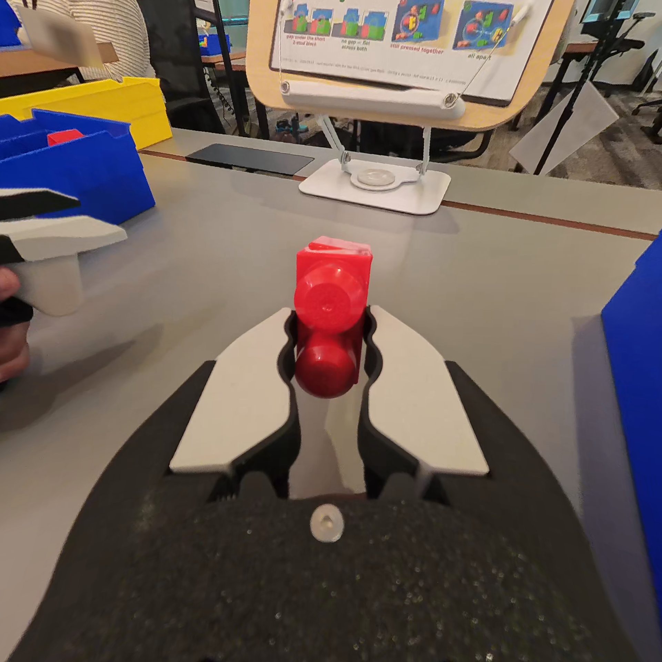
The actual distance between the grey tabletop located at (501, 286) and the red two-stud block located at (331, 311) is close to 263 millimetres.
Taking the red two-stud block located at (331, 311) as the reference, the instruction board located at (394, 53) is farther away by 192 millimetres.
A straight line from the blue bin located at (82, 168) to the yellow bin located at (118, 103) would be 341 millimetres long.
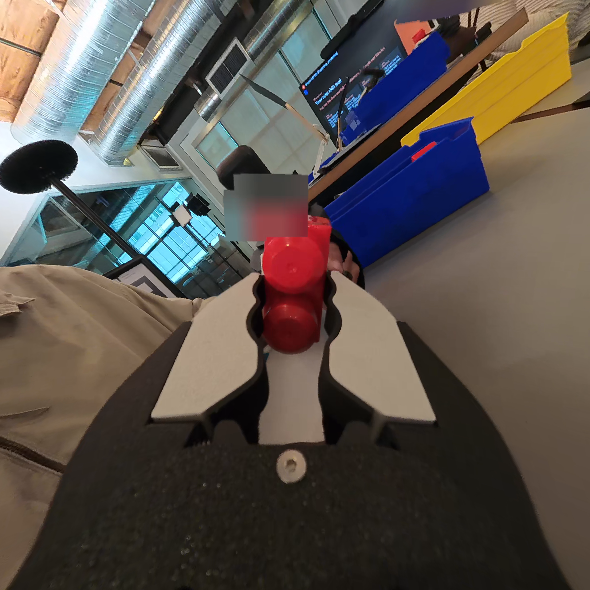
The actual distance between the red block located at (292, 303) and the spot at pixel (448, 438) is close to 71 millimetres.
Taking the spot at pixel (12, 312) as the reference, the yellow bin located at (510, 86) is farther away by 181 millimetres.
A straight line from the spot at pixel (12, 312) to the spot at pixel (183, 428) would be 391 millimetres long.
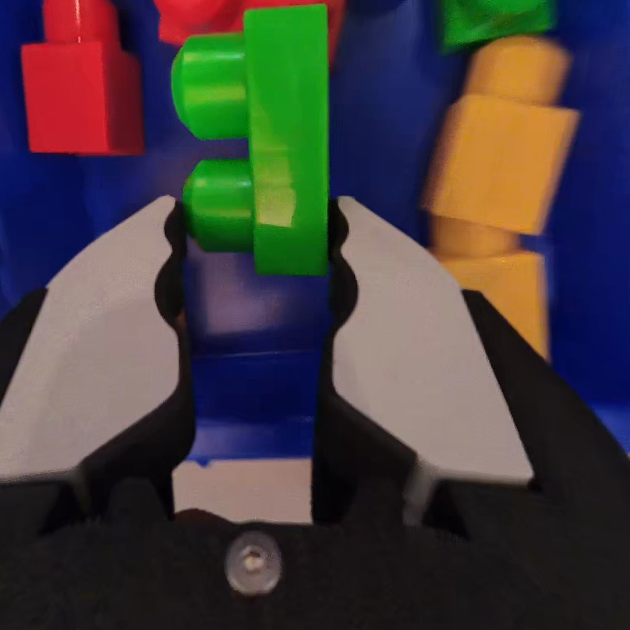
The actual distance between the thin green two-stud block located at (283, 139) and the spot at pixel (629, 63) is close to 93 millimetres.
Taking the thin green two-stud block located at (283, 139) as the reference, the spot at pixel (572, 241) is farther away by 55 millimetres.
A straight line from the spot at pixel (506, 28) to the spot at pixel (16, 152) would be 170 millimetres long.
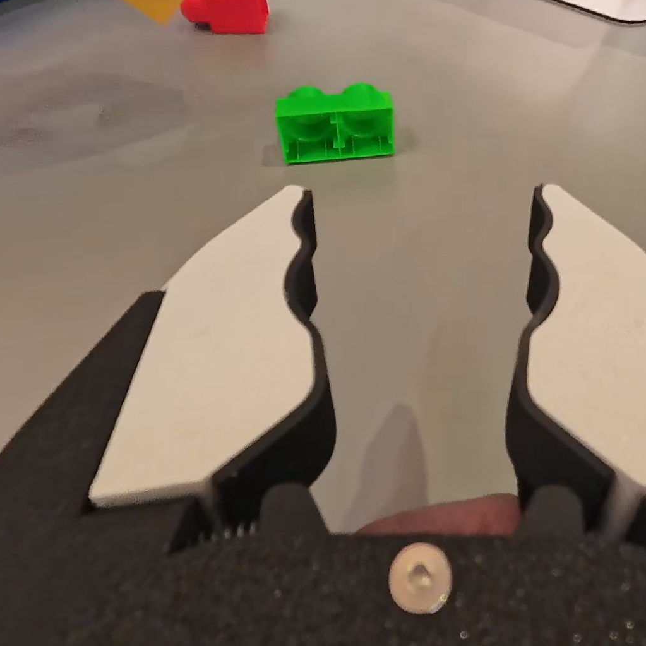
The actual distance between the spot at pixel (568, 464) and the bench located at (575, 145) is close to 274 millimetres.
Taking the spot at pixel (568, 464) as the reference, the spot at pixel (334, 156) is farther away by 219 millimetres.
A straight line from the spot at pixel (90, 556) to the spot at pixel (302, 412) would be 26 millimetres long.
